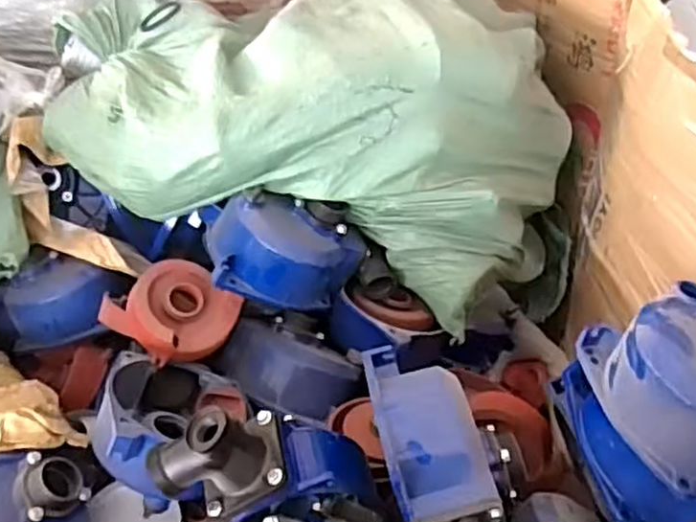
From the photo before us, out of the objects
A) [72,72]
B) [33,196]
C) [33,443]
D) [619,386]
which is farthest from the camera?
[72,72]

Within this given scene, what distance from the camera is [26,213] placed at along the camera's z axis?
3.627 feet

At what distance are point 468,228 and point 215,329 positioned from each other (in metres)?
0.404

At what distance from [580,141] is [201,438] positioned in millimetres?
889

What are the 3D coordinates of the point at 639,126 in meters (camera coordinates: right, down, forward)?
(0.390, -0.179, 0.950)

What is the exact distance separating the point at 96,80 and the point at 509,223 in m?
0.681

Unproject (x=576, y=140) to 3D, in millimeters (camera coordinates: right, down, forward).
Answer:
(414, -218, 1282)

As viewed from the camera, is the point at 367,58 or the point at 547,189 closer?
the point at 367,58

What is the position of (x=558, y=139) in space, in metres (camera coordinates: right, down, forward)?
(0.338, -0.195, 1.139)

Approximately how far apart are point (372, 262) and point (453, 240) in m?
0.136

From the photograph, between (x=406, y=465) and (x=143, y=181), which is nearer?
(x=406, y=465)

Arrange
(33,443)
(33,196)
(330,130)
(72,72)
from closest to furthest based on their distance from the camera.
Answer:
(33,443) < (330,130) < (33,196) < (72,72)

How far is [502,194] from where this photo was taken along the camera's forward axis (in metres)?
1.050

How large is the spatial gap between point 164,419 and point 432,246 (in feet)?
1.524

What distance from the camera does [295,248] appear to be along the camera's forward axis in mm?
1014

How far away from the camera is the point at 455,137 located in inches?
39.32

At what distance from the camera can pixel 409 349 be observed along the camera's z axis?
107.9 cm

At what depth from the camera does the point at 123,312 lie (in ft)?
3.381

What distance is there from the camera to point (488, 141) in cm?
101.6

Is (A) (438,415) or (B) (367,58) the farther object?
(B) (367,58)

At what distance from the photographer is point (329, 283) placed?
108.1 cm

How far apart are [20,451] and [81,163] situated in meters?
0.435

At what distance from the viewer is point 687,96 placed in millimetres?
835
